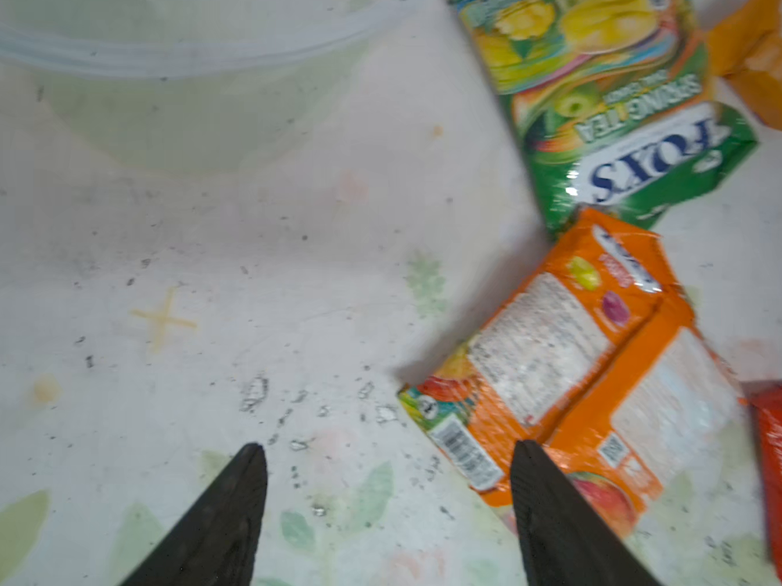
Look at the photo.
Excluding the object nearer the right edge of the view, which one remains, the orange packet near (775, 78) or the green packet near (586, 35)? the green packet
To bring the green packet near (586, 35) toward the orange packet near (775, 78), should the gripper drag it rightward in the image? yes
